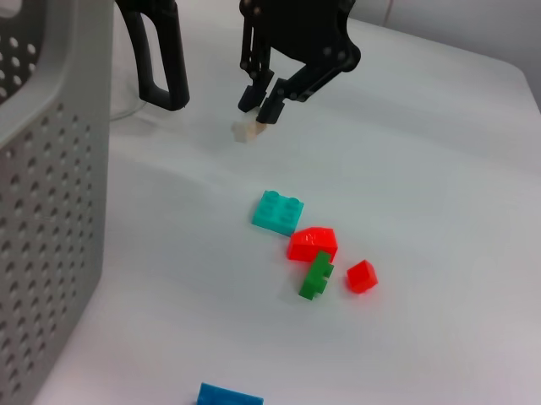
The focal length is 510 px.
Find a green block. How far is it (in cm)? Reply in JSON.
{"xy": [314, 284], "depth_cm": 31.4}
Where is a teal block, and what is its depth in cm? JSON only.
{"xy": [276, 214], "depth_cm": 36.1}
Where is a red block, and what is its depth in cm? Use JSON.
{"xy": [307, 242], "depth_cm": 33.8}
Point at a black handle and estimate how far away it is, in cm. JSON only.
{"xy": [173, 62], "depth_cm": 38.8}
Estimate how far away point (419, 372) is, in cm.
29.7
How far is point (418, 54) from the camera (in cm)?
66.6
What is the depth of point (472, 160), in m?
0.490
